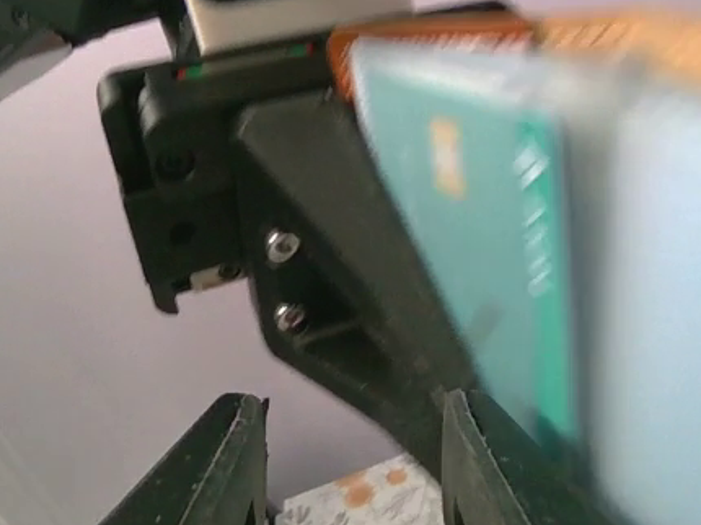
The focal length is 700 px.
the teal credit card at (468, 142) horizontal side vs hand: right
the teal credit card at (468, 142) observed depth: 3.8 inches
